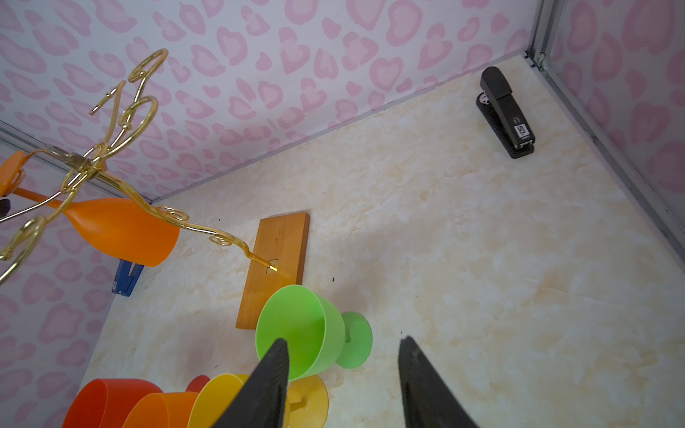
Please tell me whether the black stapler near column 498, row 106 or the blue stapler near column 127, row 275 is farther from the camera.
The blue stapler.
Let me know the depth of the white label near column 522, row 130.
36.8 centimeters.
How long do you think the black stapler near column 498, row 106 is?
14.9 centimeters.
